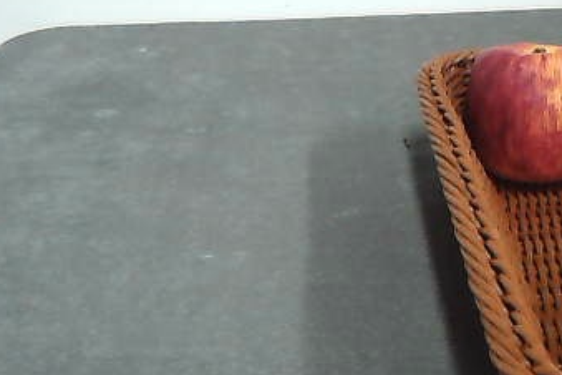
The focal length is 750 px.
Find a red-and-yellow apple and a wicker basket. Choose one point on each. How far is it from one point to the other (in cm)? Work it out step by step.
Red-and-yellow apple: at (534, 115), depth ≈ 36.2 cm
Wicker basket: at (561, 256), depth ≈ 34.4 cm
Offset in the image plane ≈ 6.8 cm
Depth offset = 36.2 - 34.4 = 1.8 cm
Total distance = √(offset in the image plane² + depth offset²) = √(6.8² + 1.8²) = 7.0 cm
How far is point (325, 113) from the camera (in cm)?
52.1
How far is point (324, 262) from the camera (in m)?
0.37
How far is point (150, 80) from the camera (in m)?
0.60
